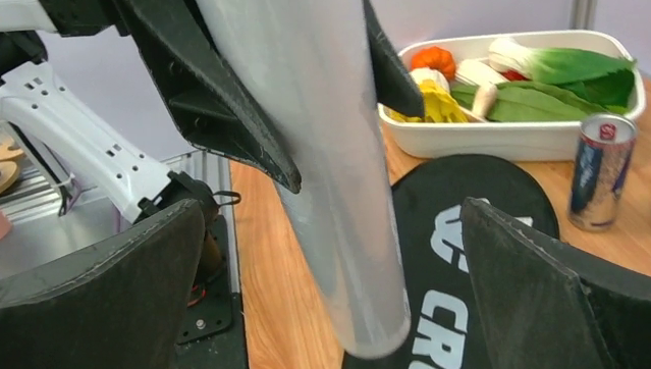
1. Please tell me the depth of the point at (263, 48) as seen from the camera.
Roughly 0.155 meters
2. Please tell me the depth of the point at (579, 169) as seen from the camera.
Roughly 0.472 meters
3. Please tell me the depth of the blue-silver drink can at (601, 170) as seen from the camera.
Roughly 0.449 meters
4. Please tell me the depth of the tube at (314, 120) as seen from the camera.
Roughly 0.172 meters
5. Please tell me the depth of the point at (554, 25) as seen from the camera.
Roughly 0.830 meters
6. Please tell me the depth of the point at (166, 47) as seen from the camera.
Roughly 0.164 meters
